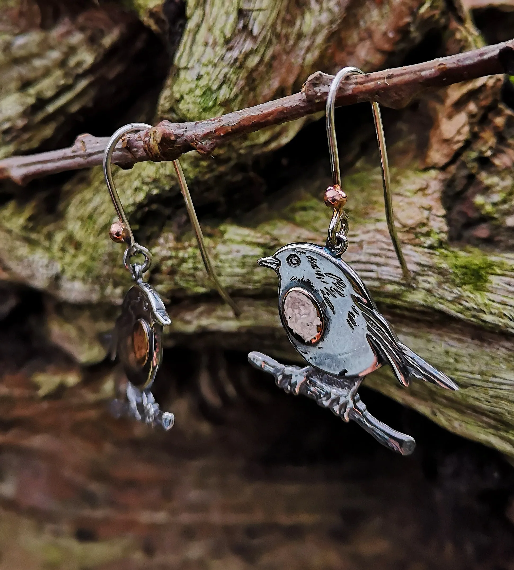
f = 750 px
### What's the straight distance from the blurred silver earring near column 144, row 303 over to the silver ear wire hook near column 382, row 163? A rough figure will do. Spell it out.
One inch.

